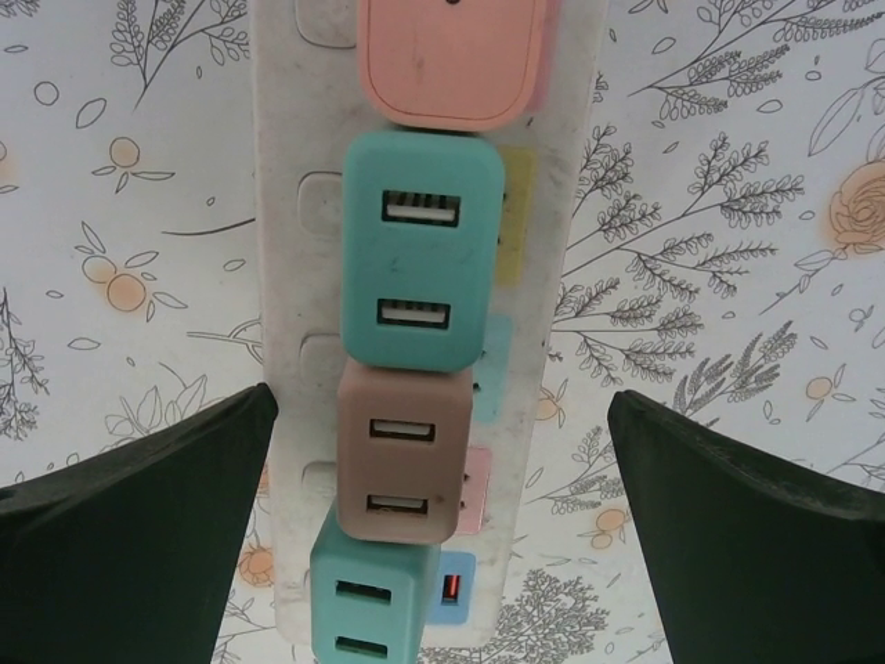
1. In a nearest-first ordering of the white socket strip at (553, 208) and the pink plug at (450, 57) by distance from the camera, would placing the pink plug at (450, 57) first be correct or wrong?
correct
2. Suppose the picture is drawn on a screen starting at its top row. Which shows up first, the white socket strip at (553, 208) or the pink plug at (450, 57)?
the pink plug
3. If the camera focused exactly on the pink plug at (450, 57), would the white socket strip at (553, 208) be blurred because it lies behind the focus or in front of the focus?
behind the focus
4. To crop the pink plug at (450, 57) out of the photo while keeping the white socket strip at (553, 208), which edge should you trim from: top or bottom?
top
